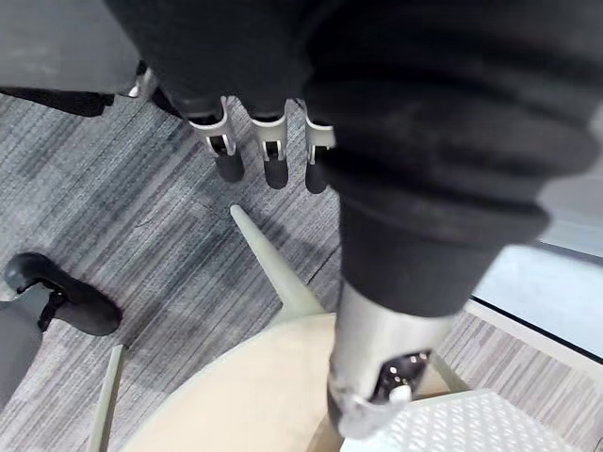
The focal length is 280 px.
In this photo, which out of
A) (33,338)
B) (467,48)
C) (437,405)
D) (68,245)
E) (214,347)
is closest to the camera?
(467,48)

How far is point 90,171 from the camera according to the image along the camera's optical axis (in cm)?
47.9

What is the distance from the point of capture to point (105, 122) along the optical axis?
46.9 centimetres

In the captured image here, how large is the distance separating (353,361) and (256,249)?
31.7 cm

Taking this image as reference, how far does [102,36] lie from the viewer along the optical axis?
15.9 centimetres

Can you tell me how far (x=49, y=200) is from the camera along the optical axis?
1.538 feet

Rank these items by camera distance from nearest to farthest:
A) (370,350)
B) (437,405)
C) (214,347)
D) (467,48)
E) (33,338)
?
1. (467,48)
2. (370,350)
3. (437,405)
4. (33,338)
5. (214,347)

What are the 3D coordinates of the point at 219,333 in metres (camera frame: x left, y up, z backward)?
(0.200, -0.220, -0.633)

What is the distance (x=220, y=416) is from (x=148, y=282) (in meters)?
0.43

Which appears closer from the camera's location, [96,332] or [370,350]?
[370,350]

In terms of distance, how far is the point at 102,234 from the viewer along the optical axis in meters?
0.51

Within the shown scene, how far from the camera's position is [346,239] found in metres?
0.06

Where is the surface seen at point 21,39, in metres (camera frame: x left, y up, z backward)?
(0.145, 0.099, -0.139)

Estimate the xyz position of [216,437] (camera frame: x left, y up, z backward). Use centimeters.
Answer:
(6.8, -14.8, -20.9)

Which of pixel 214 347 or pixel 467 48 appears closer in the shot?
pixel 467 48

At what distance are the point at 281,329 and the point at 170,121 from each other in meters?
0.45

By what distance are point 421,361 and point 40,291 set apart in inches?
22.84

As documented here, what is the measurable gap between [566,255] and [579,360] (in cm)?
14.4

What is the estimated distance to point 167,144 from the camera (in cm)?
50.6

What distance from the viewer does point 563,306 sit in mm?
389

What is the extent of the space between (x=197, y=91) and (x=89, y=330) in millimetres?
615

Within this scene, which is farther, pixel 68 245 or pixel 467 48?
pixel 68 245

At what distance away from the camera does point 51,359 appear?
1.730 feet
